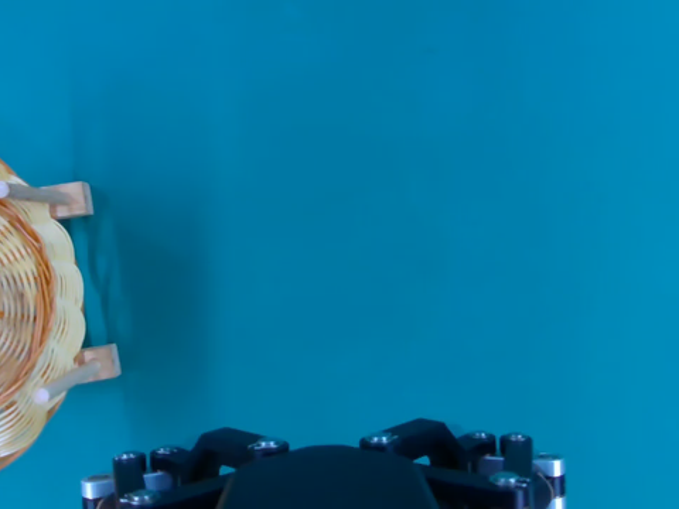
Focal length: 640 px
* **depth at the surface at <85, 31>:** 433 millimetres
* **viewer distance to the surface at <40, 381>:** 357 millimetres
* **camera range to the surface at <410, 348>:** 441 millimetres
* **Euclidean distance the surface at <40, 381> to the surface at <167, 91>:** 204 millimetres
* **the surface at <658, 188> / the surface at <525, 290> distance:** 116 millimetres
